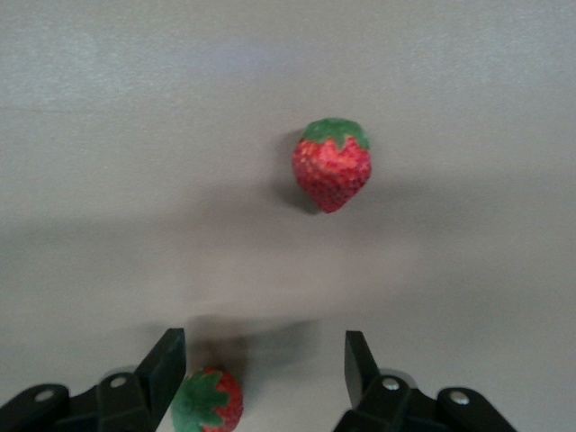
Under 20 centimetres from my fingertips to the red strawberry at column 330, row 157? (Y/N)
Y.

